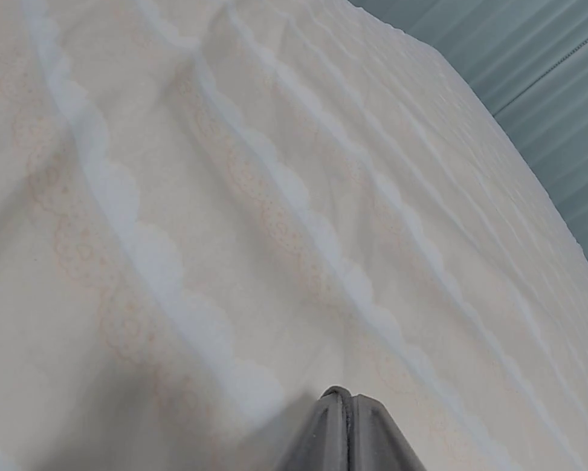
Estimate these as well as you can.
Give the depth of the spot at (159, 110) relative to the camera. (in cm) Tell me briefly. It's 13.8 centimetres away.
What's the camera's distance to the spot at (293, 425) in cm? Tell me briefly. 10.2 centimetres from the camera.
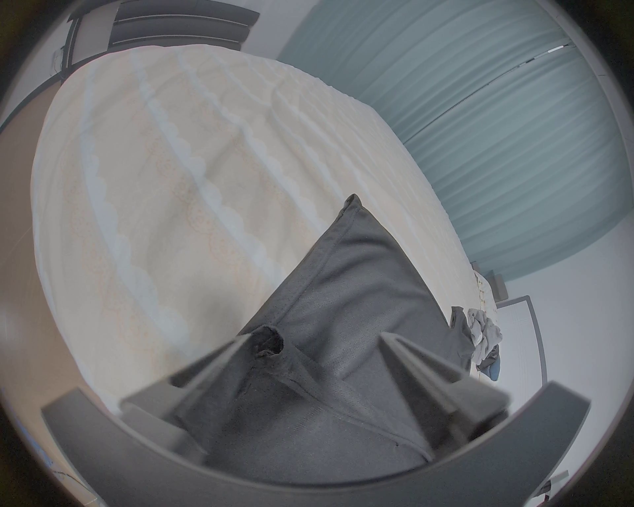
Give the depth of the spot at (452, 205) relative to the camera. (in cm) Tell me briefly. It's 114.3 centimetres away.
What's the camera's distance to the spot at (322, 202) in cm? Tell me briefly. 19.8 centimetres from the camera.
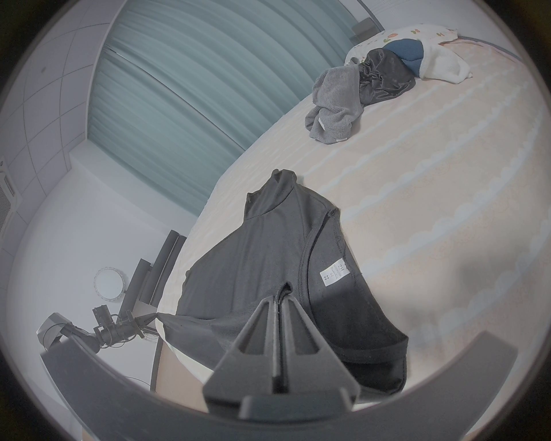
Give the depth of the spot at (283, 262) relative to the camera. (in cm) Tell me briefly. It's 22.0 centimetres away.
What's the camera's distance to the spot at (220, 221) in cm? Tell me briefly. 58.5 centimetres from the camera.
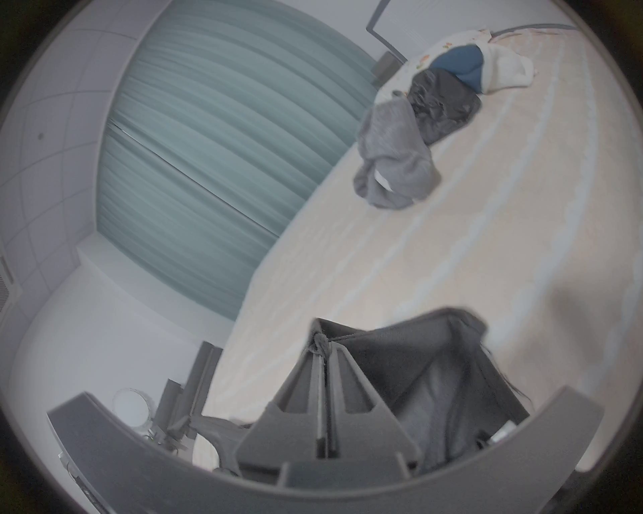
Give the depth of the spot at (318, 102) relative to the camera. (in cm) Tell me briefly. It's 101.9 centimetres away.
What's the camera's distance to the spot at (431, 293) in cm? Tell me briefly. 14.8 centimetres from the camera.
